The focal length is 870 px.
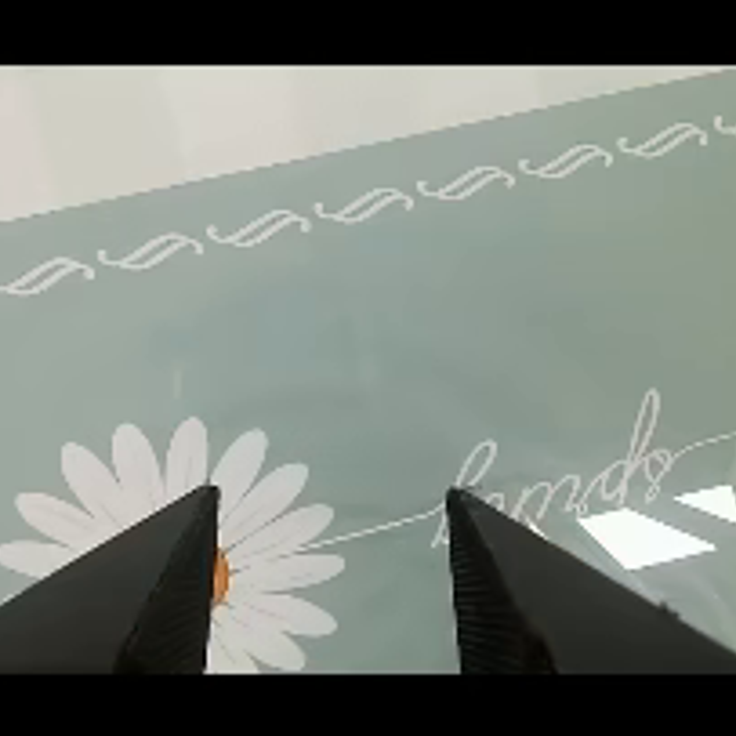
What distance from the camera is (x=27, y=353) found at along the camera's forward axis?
0.28 meters

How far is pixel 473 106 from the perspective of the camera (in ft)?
0.95

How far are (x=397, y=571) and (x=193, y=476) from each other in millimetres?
86

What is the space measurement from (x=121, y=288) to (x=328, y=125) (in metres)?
0.08

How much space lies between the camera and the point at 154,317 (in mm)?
283

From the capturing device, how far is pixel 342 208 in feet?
0.94

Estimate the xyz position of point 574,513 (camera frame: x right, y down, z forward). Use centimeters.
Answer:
(8.0, 5.7, 34.0)

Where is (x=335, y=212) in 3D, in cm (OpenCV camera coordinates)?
(-1.1, -5.1, 28.8)

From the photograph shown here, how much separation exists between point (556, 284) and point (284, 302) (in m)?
0.10

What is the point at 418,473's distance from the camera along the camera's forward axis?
1.052 feet

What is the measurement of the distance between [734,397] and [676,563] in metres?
0.07

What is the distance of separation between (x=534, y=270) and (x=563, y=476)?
0.08 m

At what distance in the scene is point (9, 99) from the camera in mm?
256

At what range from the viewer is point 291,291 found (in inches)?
11.47

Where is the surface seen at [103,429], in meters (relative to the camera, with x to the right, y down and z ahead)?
(-0.089, 0.021, 0.290)

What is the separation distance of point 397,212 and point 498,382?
2.88 inches

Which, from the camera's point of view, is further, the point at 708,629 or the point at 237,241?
the point at 708,629

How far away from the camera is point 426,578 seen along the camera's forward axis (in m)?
0.33

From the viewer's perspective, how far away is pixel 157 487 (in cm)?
29.9
